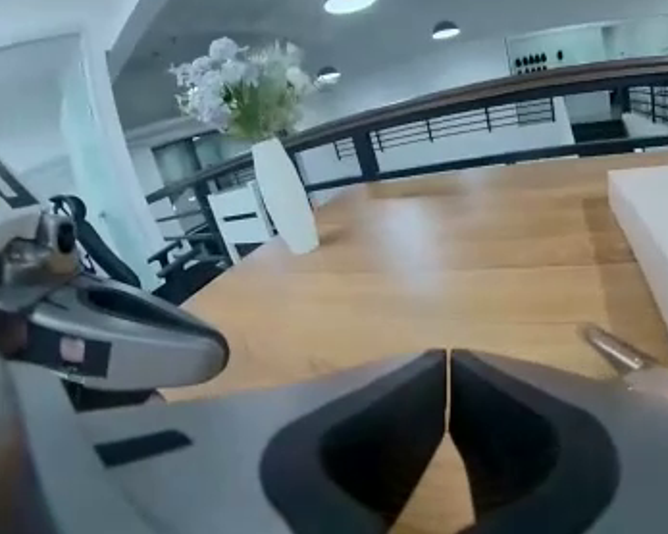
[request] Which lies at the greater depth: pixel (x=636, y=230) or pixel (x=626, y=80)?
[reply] pixel (x=626, y=80)
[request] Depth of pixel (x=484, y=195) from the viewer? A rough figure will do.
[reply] around 0.50 m
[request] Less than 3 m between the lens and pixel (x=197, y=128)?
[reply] no
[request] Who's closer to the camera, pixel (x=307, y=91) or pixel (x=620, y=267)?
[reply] pixel (x=620, y=267)
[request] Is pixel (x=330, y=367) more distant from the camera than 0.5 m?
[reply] no
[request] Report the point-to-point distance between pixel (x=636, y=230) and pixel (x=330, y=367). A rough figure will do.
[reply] around 0.35 m
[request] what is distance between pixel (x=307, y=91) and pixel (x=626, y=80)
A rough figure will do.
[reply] around 0.78 m
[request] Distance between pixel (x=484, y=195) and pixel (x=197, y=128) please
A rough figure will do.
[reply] around 6.11 m
